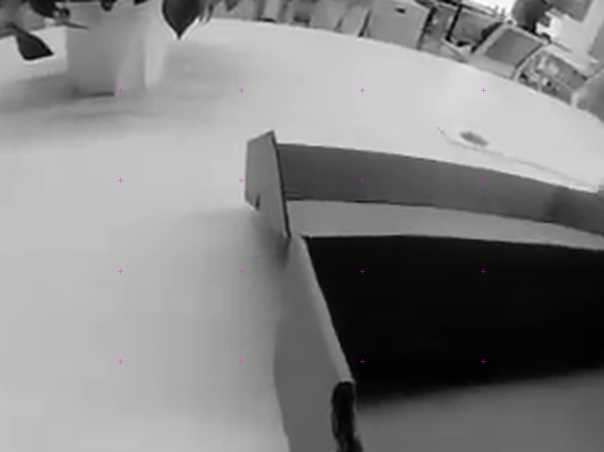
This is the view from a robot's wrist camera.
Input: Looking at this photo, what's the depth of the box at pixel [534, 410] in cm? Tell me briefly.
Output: Somewhere near 18 centimetres.
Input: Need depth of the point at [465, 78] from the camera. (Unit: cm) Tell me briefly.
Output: About 86 centimetres.
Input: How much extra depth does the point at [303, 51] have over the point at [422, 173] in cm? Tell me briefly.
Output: About 44 centimetres.
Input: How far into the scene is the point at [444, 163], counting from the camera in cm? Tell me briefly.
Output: I'd say 31 centimetres.
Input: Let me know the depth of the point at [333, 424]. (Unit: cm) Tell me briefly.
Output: It's roughly 11 centimetres from the lens.
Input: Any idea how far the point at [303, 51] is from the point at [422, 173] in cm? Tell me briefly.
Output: Straight line: 53 centimetres.
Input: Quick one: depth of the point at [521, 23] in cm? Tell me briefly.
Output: Somewhere near 206 centimetres.
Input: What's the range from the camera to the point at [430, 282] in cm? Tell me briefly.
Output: Its depth is about 17 centimetres.
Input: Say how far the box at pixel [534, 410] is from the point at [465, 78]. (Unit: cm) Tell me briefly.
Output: The distance is about 84 centimetres.
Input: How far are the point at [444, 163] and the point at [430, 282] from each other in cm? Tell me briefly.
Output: Estimated: 16 centimetres.
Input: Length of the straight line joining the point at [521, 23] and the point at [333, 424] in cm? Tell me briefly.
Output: Best guess: 262 centimetres.
